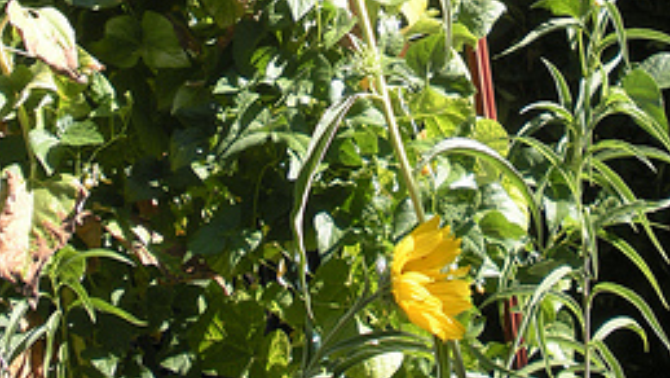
Distance (the sunflower stalk @ (363, 6), the dried brown leaf @ (14, 229)) (feet):
1.4
the sunflower stalk @ (363, 6) camera range (feet):
4.6
